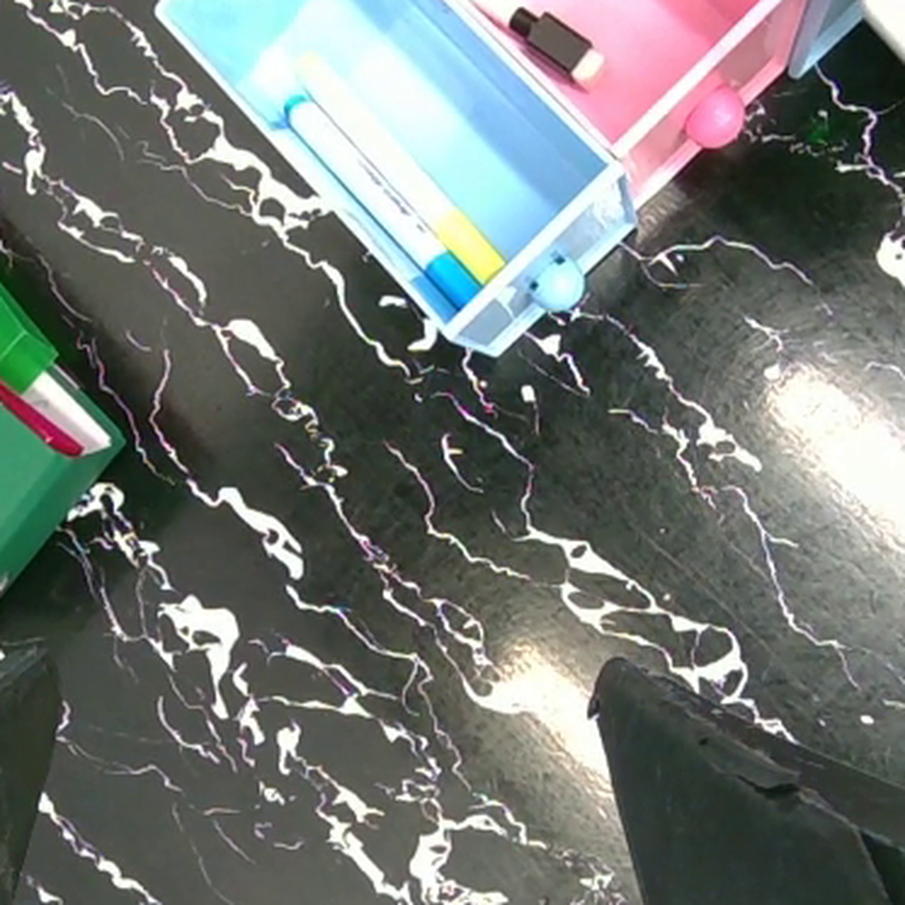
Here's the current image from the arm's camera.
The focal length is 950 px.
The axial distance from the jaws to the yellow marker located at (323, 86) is 31cm.
